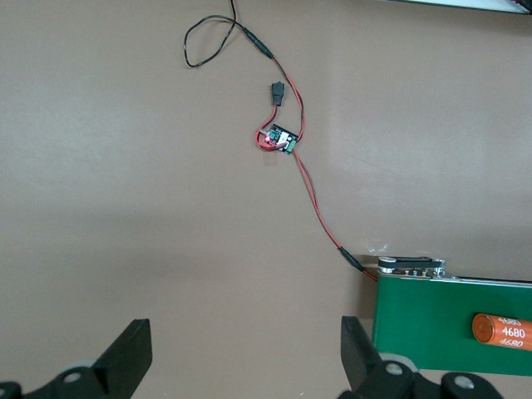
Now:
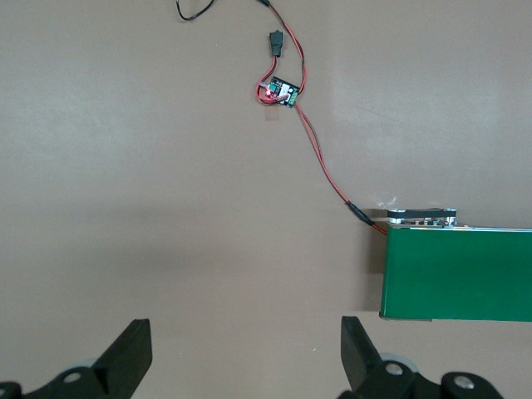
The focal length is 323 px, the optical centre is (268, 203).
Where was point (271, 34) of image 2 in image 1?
[273, 85]
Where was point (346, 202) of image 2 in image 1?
[338, 247]
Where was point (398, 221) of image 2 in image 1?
[389, 270]
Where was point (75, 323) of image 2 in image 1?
[60, 358]
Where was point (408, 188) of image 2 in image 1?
[399, 236]
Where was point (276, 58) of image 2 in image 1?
[277, 107]
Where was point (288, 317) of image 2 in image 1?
[277, 359]
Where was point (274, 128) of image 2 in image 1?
[272, 173]
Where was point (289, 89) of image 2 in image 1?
[288, 137]
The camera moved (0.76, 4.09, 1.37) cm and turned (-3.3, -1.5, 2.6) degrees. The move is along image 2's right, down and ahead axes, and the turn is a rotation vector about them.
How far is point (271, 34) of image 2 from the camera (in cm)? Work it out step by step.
Match in image 1: (273, 85)
Lens distortion: small
Corrected for the turn = (273, 85) rotated by (3.3, 1.5, -2.6) degrees = (276, 63)
Parallax in y = 63 − 34 = 29 px
Pixels from centre = 63 − 203 = -140 px
Depth = (focal length × move down − pixels from centre × move ahead) / parallax = (323 × 4.09 − (-140) × 1.37) / 29 = (1321.07 − (-191.8)) / 29 = 1512.87 / 29 = 52.2 cm
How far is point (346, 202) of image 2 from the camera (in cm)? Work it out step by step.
Match in image 1: (338, 247)
Lens distortion: small
Corrected for the turn = (338, 247) rotated by (3.3, 1.5, -2.6) degrees = (348, 225)
Parallax in y = 225 − 202 = 23 px
Pixels from centre = 225 − 203 = 22 px
Depth = (focal length × move down − pixels from centre × move ahead) / parallax = (323 × 4.09 − 22 × 1.37) / 23 = (1321.07 − 30.14) / 23 = 1290.93 / 23 = 56.1 cm
